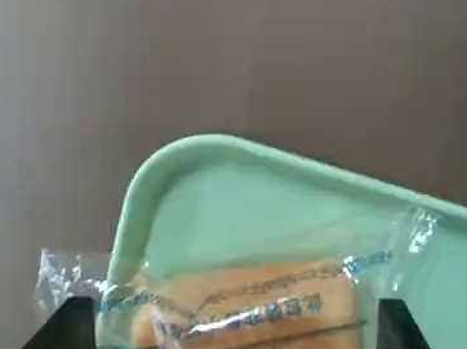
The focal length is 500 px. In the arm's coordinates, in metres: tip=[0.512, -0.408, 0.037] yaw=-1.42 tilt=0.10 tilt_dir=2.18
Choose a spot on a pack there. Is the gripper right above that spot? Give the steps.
Pack there: pixel (244, 345)
Going straight down, the gripper lands at: (251, 268)
Error right in the image ≈ -0.002 m
Error up in the image ≈ -0.024 m
Image right, in the arm's axes = (cos(yaw), sin(yaw)) = (cos(-1.42), sin(-1.42)) = (0.150, -0.989)
Image up, in the arm's axes = (-sin(yaw), cos(yaw)) = (0.989, 0.150)
Move = error right · image right + error up · image up = -0.002 · (0.150, -0.989) + (-0.024) · (0.989, 0.150) = (-0.024, -0.002) m
Goal = tip + move = (0.512, -0.408) + (-0.024, -0.002) = (0.488, -0.410) m
Distance to move = √((-0.024)² + (-0.002)²) = 0.024 m
Lined up (within 0.02 m)? 0.024 ≥ 0.02, so no
